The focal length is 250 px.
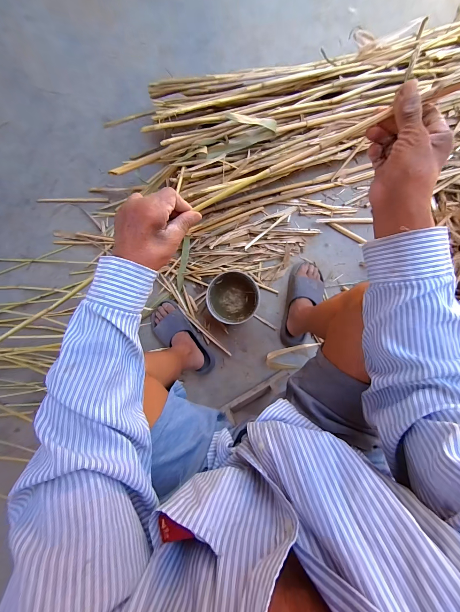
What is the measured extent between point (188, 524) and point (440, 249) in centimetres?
38.7

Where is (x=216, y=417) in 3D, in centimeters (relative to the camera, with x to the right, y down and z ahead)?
(-2.7, 22.2, 50.8)

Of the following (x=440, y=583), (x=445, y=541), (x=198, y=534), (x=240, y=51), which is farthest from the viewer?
(x=240, y=51)

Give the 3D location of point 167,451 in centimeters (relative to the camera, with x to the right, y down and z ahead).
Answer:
(-9.6, 22.4, 39.6)

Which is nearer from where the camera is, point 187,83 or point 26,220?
point 187,83

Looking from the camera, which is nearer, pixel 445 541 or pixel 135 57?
pixel 445 541

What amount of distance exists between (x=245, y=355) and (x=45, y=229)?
0.798m

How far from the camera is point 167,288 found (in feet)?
2.690

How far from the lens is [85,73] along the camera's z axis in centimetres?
85.7

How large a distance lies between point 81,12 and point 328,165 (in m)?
1.014

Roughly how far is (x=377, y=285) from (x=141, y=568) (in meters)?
0.393

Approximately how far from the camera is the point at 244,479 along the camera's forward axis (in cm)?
32.4

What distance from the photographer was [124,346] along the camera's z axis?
302 millimetres

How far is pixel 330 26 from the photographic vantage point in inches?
33.08

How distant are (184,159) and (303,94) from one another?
15.97 inches

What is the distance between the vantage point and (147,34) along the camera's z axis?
80.7 centimetres

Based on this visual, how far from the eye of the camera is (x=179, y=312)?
0.807 meters

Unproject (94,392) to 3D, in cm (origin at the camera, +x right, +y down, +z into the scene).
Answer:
(-14.7, 9.3, 27.6)

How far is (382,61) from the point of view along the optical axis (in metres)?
0.707

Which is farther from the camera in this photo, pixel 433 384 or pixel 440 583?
pixel 433 384

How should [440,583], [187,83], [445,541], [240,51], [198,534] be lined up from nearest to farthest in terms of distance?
[440,583]
[445,541]
[198,534]
[187,83]
[240,51]

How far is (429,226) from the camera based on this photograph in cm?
26.8

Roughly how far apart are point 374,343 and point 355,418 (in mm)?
135
